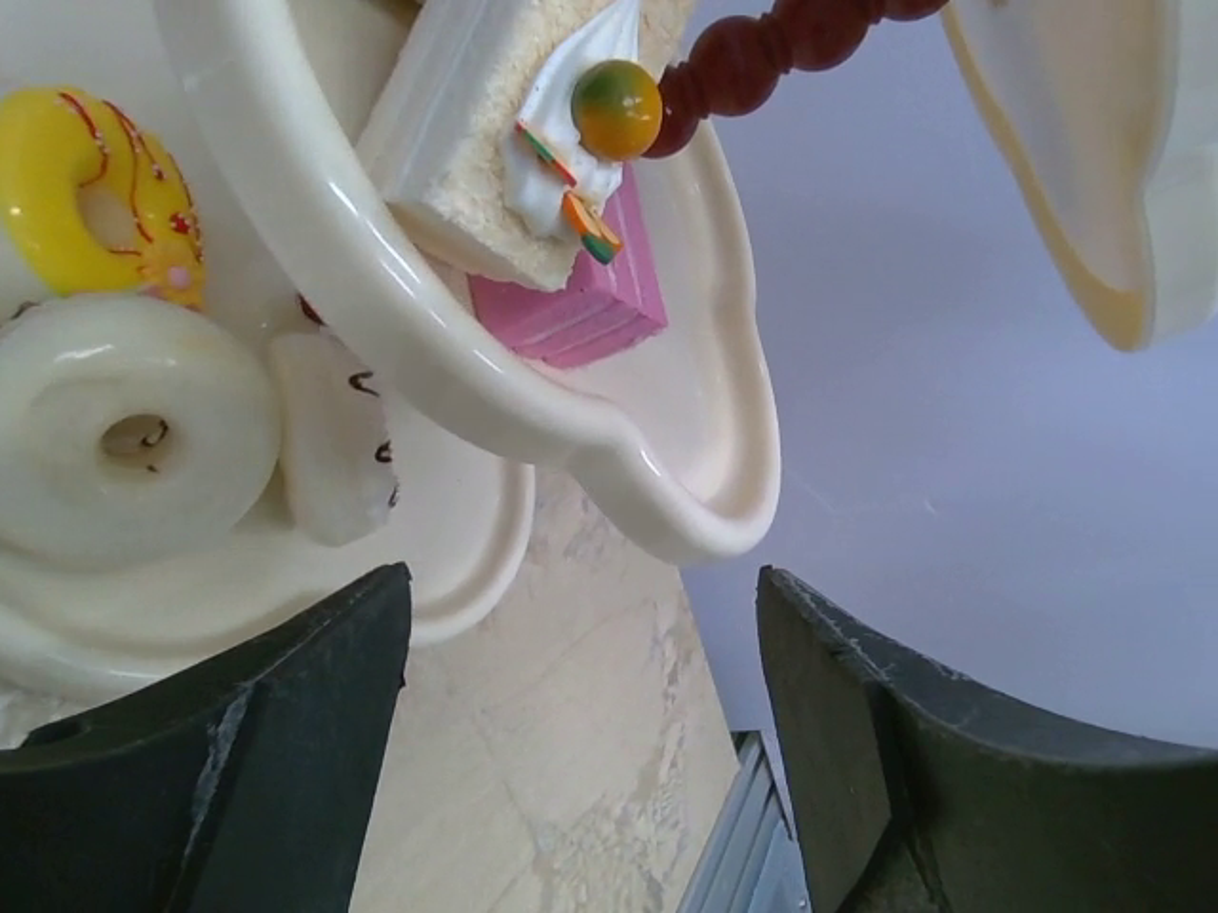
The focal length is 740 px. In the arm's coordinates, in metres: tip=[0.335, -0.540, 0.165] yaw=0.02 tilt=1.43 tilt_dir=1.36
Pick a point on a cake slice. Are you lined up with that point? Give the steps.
Cake slice: at (486, 160)
Going straight down, the gripper lands at: (170, 660)
Offset right in the picture ≈ -0.065 m, after correcting for the viewing angle (in raw pixels, the point is right of the landing spot)
Offset up in the picture ≈ 0.040 m
Picture right, in the arm's axes = (cos(yaw), sin(yaw)) = (cos(0.02), sin(0.02)) = (1.000, 0.020)
Picture up, in the arm's axes = (-sin(yaw), cos(yaw)) = (-0.020, 1.000)
Move = offset right * picture right + offset up * picture up = -0.065 * (1.000, 0.020) + 0.040 * (-0.020, 1.000) = (-0.066, 0.039) m
Target = tip + move = (0.335, -0.540) + (-0.066, 0.039) = (0.269, -0.501) m
Distance to move = sqrt((-0.066)^2 + 0.039^2) = 0.077 m
Lined up (within 0.02 m)? 0.077 >= 0.02, so no
